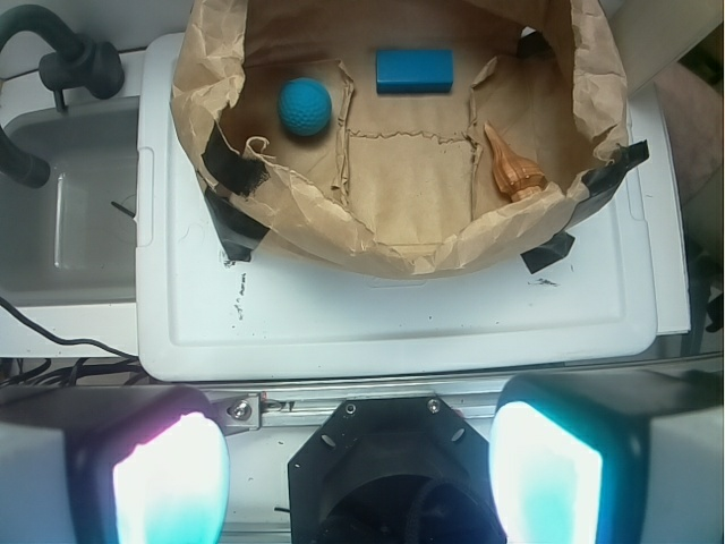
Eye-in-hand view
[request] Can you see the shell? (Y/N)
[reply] Y
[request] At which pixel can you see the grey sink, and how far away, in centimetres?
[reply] column 68, row 204, 38.1 centimeters
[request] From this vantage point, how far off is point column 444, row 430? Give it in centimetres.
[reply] 26.3 centimeters
